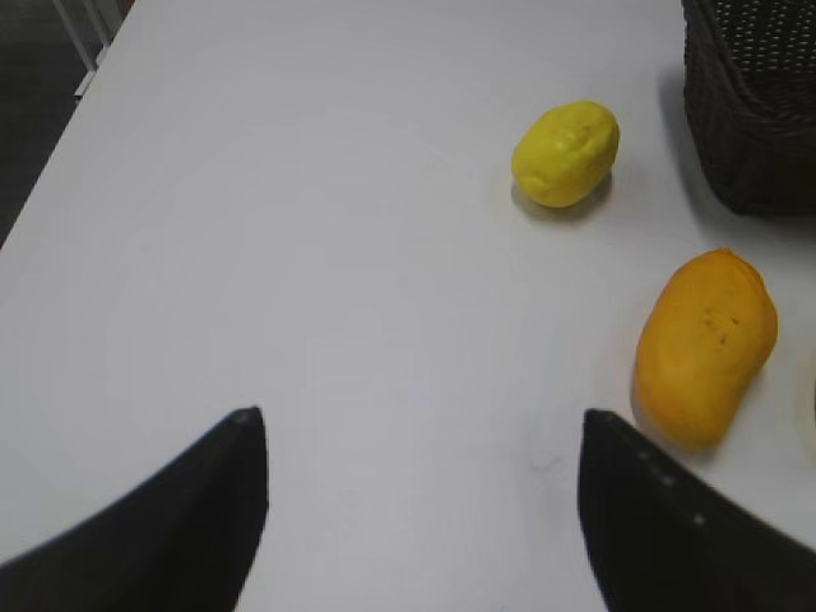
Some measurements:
Query: check: width of the lemon at pixel <568, 153> < 16 cm?
Result: Yes
Query: Judging from the image, how far is the basket at pixel <752, 115> from the lemon at pixel <568, 153>?
Result: 10.6 cm
Query: Tell me the distance from the viewpoint to the lemon at pixel <568, 153>.
Result: 40.9 cm
